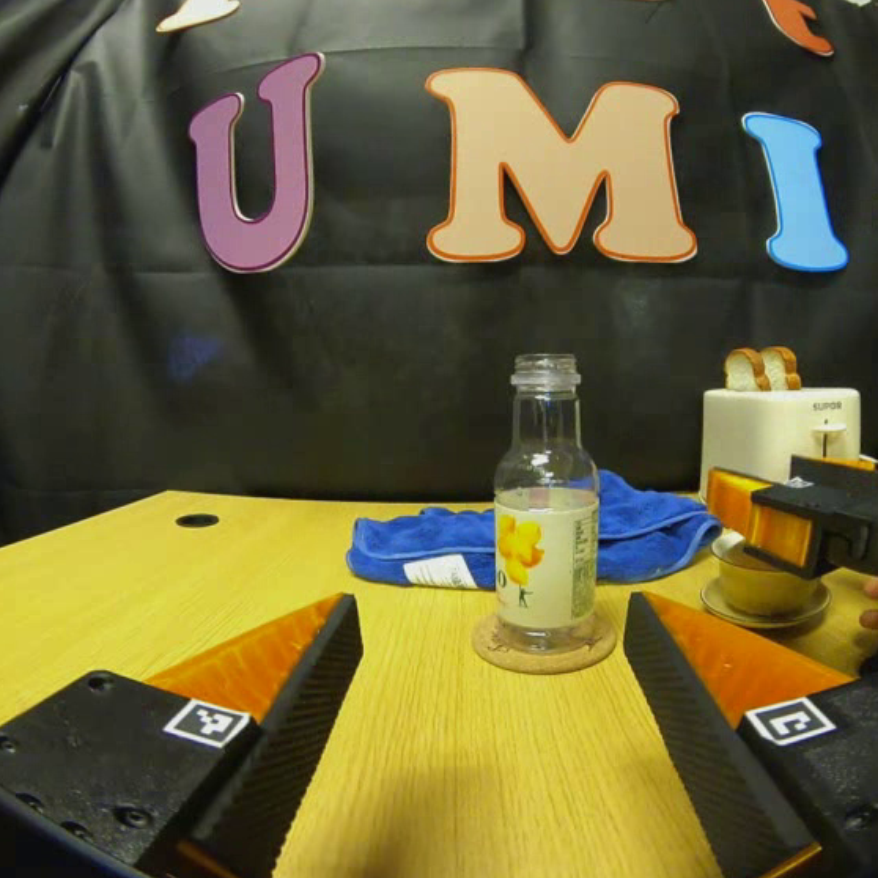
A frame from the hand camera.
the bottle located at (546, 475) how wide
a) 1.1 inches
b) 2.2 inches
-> b) 2.2 inches
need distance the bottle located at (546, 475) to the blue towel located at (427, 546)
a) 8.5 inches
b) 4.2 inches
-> a) 8.5 inches
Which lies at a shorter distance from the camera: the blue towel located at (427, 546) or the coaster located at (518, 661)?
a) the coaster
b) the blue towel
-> a) the coaster
